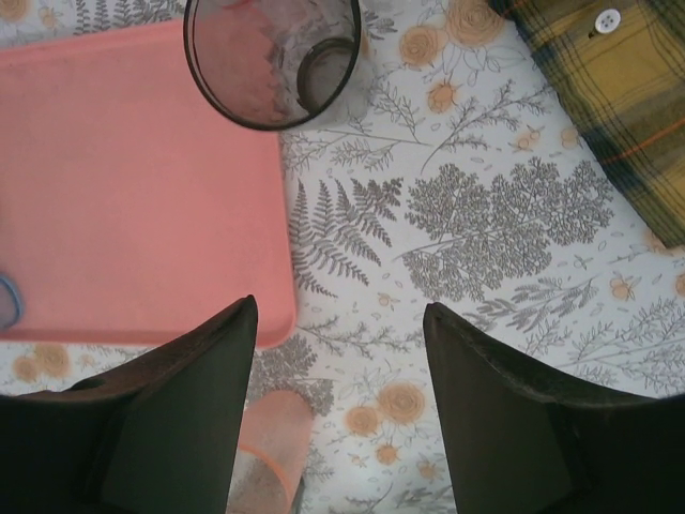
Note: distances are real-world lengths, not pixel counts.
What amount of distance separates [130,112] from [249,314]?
29.8cm

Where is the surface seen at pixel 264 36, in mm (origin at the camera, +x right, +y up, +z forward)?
(-51, 140, 268)

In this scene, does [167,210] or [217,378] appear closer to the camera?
[217,378]

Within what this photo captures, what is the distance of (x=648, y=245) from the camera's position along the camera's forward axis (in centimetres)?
29.6

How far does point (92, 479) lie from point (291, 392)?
1.110 feet

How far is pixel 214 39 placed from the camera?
20.8 cm

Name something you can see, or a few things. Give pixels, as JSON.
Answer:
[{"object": "smoky tumbler", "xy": [267, 64]}]

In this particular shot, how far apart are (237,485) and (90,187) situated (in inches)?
11.22

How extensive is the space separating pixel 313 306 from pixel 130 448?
29.9 cm

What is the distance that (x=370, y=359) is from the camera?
0.361 meters

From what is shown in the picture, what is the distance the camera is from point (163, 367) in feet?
0.278

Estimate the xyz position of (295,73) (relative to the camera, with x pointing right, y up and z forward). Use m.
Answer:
(-0.037, 0.139, 0.320)

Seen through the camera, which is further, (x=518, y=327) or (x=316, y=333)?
(x=316, y=333)

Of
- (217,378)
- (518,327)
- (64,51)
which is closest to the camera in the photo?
(217,378)

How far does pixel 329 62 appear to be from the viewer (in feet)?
1.028

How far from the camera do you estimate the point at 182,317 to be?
15.32 inches

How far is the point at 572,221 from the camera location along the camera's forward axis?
0.303 meters

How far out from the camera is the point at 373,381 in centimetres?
36.5
